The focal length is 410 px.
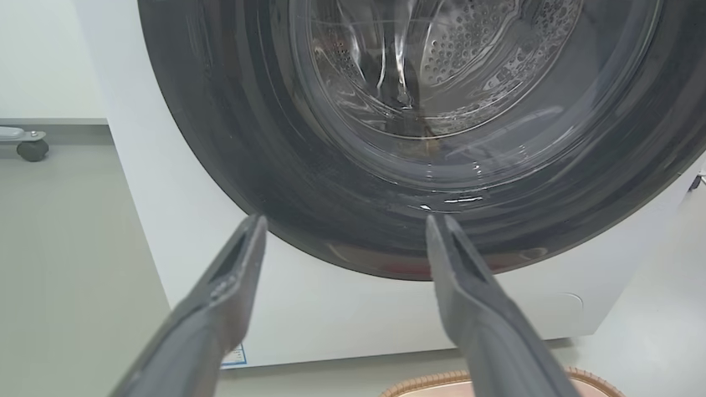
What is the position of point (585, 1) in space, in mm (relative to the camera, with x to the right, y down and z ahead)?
(199, -168, 354)

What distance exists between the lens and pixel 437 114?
0.409 meters

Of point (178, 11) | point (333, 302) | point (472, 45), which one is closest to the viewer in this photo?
point (178, 11)

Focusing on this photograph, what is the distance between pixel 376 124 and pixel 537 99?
16.1cm

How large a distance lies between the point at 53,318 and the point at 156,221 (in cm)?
35.9

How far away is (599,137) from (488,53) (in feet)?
0.448

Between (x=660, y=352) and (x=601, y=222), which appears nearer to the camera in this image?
(x=601, y=222)

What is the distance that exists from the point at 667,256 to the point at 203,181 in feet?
3.351

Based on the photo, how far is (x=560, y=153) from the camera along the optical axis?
411mm

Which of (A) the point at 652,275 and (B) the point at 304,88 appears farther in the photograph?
(A) the point at 652,275

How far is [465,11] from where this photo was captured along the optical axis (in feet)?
1.174

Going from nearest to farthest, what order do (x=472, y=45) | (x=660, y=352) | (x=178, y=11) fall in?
(x=178, y=11)
(x=472, y=45)
(x=660, y=352)

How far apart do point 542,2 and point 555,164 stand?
15.1 centimetres

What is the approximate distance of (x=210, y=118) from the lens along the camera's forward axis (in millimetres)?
332

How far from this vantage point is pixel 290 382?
58.1 centimetres

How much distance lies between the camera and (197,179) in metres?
0.391

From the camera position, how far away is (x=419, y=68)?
385 millimetres

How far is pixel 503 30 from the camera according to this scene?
1.214 feet

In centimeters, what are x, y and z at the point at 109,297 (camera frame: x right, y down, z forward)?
(-39.9, 16.4, 65.1)

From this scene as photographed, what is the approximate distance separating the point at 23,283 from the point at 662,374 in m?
1.076

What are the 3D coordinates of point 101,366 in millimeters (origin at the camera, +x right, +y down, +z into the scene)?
(-355, 238, 555)

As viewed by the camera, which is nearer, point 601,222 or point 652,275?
point 601,222

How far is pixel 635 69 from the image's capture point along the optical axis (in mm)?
373
